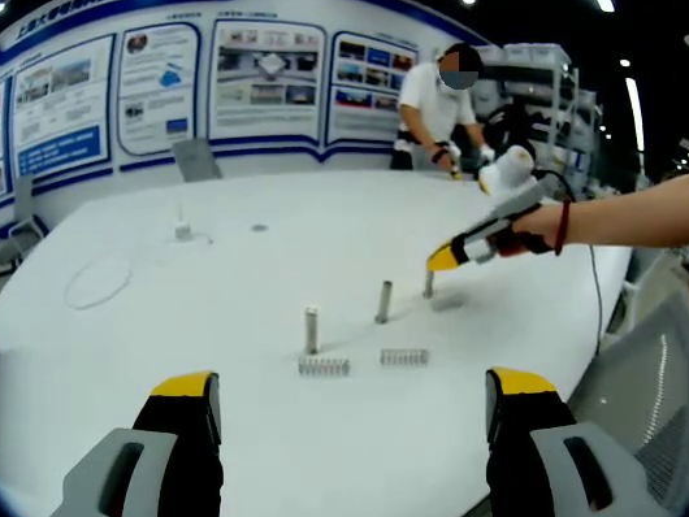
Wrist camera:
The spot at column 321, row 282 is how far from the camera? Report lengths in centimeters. around 42.0 cm
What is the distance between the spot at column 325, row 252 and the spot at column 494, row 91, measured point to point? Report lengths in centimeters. around 274.4 cm
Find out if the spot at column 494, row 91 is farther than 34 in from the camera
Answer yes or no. yes
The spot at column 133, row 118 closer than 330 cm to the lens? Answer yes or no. yes
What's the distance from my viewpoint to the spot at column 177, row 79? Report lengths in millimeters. around 1467 mm
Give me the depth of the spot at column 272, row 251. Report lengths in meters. around 0.500 m
